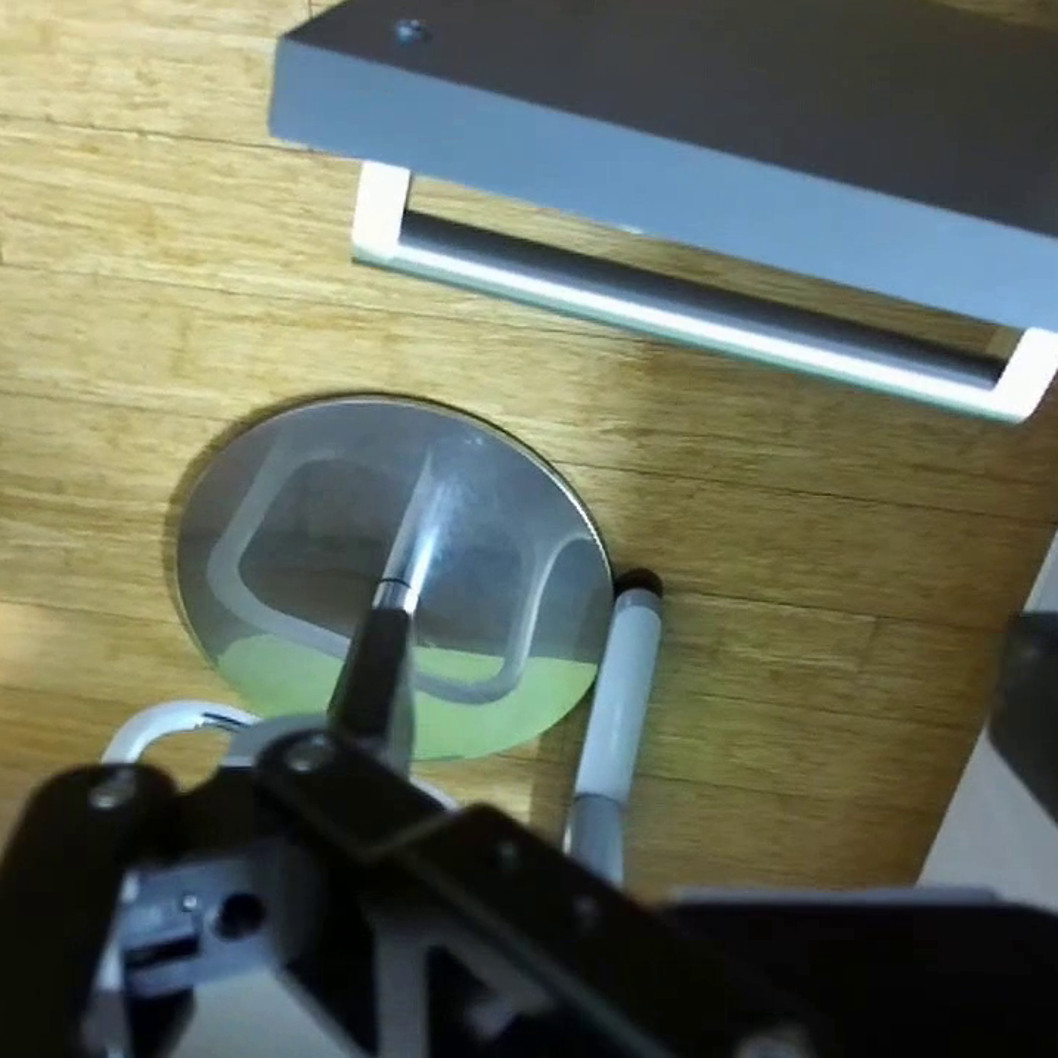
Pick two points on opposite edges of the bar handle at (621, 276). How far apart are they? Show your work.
Actual span ≈ 17.2 cm
Edge pixels: (357, 209), (1049, 385)
Span in the image = √((1049 - 357)² + (385 - 209)²) = 714 px
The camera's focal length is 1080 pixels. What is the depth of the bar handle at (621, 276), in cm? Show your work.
Distance from the camera = focal length × actual span / span in the image = 1080 × 17.2 / 714 = 26.0 cm
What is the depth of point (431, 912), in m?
0.088
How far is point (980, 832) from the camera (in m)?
1.043
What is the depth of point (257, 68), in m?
0.916
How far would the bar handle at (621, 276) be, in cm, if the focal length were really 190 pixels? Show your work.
Distance from the camera = focal length × actual span / span in the image = 190 × 17.2 / 714 = 4.6 cm
